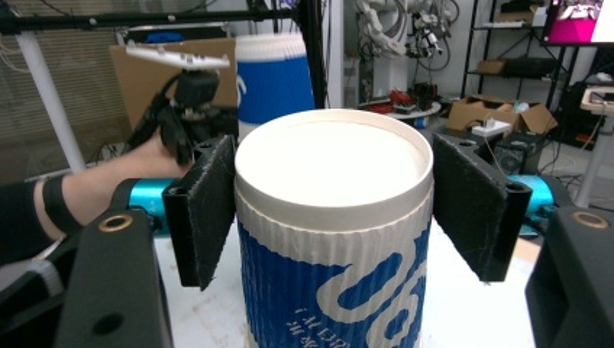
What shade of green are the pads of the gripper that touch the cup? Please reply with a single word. Black
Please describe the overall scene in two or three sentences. A gripper with black pads holds a blue and white ribbed paper cup, apparently upside down, above a white surface. Behind it, a similar blue and white cup and a person's arm beside a dark device are visible on the left. The background is a cluttered indoor workspace with shelving, cardboard boxes and mechanical equipment.
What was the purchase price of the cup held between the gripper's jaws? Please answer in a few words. The photo cannot show that.
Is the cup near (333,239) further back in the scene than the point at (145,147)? No
